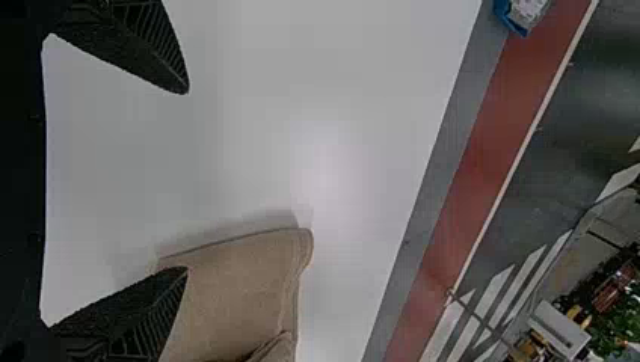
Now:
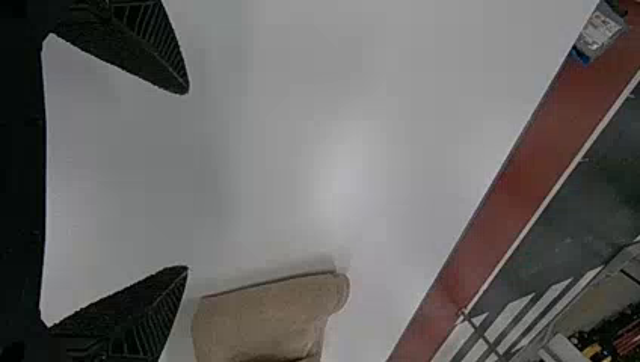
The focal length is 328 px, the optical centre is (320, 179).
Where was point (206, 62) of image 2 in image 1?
out of view
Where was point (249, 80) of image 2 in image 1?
[177, 16]
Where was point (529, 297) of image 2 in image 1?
[510, 269]
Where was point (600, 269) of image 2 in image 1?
[569, 233]
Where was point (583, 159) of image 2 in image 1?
[537, 128]
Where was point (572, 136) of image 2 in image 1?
[524, 107]
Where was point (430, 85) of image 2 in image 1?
[361, 22]
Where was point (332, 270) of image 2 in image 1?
[295, 226]
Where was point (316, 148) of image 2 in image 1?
[258, 90]
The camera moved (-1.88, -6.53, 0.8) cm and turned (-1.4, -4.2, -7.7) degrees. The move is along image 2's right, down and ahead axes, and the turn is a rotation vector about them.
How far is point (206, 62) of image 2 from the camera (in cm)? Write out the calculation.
In image 1: out of view, so can't triangulate
Depth ≈ 20.9 cm
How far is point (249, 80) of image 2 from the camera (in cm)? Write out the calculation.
In image 1: (177, 16)
Lens distortion: small
With the camera's turn undone = (177, 16) rotated by (1.4, 4.2, 7.7) degrees = (226, -6)
Disparity in y = -6 − 80 = -86 px
Pixels from centre = -6 − 179 = -185 px
Depth = (focal length × move down − pixels from centre × move ahead) ÷ disparity = (328 × (-6.53) − (-185) × 0.8) ÷ (-86) = (-2141.84 − (-148)) ÷ (-86) = -1993.84 ÷ (-86) = 23.2 cm
